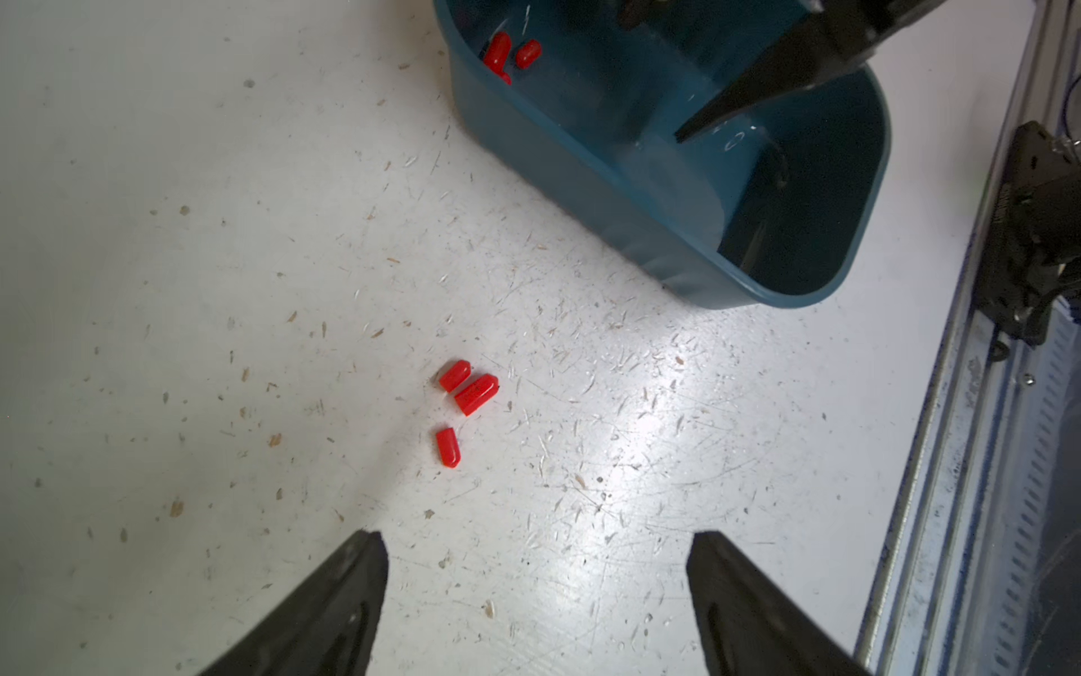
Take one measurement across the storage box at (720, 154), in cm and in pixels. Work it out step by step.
Actual size: about 22.6 cm
Edges: (495, 154), (889, 154)
Apparent size = 889 - 495 = 394 px
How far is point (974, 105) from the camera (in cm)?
34.6
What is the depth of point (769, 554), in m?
0.236
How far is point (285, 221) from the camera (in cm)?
19.2
